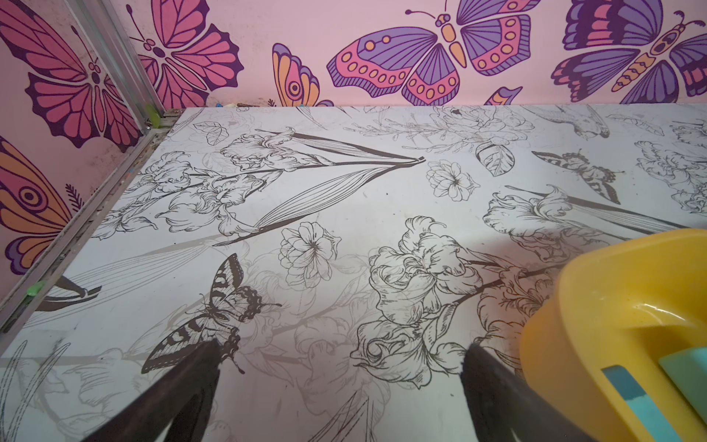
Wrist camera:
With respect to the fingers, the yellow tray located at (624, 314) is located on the right.
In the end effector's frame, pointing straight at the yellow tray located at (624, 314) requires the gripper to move down.
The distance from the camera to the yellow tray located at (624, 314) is 182 millimeters.
